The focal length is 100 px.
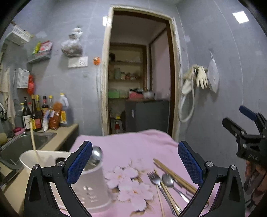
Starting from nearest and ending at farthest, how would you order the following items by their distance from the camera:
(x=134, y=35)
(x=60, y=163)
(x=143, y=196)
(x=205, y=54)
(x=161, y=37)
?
1. (x=60, y=163)
2. (x=143, y=196)
3. (x=205, y=54)
4. (x=161, y=37)
5. (x=134, y=35)

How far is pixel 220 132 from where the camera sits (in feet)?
1.893

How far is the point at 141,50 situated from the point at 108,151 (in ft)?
7.423

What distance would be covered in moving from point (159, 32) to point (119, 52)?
99.1 centimetres

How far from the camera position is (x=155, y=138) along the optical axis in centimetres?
48.2

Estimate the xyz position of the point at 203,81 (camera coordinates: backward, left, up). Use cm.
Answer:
(-67.6, -57.1, 25.2)

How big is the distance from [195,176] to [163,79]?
161.3 centimetres

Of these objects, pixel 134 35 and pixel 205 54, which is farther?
pixel 134 35

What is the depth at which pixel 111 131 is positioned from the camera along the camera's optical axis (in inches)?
74.62

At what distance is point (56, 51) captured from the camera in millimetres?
590

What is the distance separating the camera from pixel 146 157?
0.361m

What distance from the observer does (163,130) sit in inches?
55.39

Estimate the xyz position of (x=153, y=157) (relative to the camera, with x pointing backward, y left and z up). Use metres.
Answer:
(-0.357, -0.074, -0.170)

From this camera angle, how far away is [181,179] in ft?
0.730

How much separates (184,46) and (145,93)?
93.3 centimetres

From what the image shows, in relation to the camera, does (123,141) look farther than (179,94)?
No

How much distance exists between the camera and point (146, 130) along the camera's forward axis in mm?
1320
